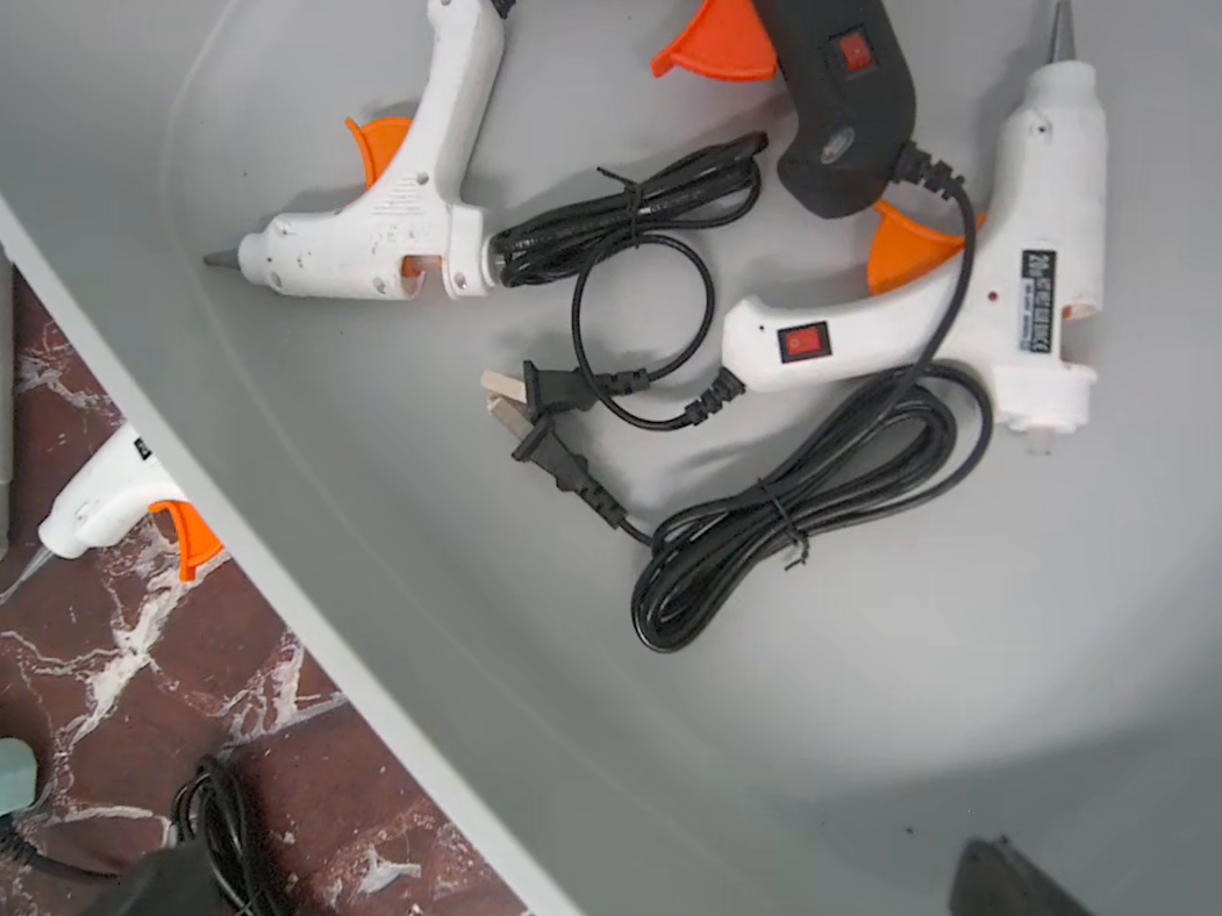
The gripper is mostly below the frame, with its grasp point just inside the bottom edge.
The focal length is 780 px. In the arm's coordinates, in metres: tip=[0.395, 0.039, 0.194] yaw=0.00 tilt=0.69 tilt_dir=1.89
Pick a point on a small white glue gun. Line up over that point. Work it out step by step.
Small white glue gun: pixel (357, 253)
Spot straight below the gripper: (709, 702)
Error right in the picture ≈ -0.122 m
Error up in the picture ≈ 0.146 m
Picture right, in the arm's axes = (cos(yaw), sin(yaw)) = (cos(0.00), sin(0.00)) = (1.000, 0.000)
Picture up, in the arm's axes = (-sin(yaw), cos(yaw)) = (0.000, 1.000)
Move = error right × picture right + error up × picture up = -0.122 × (1.000, 0.000) + 0.146 × (0.000, 1.000) = (-0.122, 0.146) m
Goal = tip + move = (0.395, 0.039) + (-0.122, 0.146) = (0.273, 0.185) m
Length of the move = √((-0.122)² + 0.146²) = 0.190 m
Lined up before the move (within 0.02 m)? 0.190 ≥ 0.02, so no
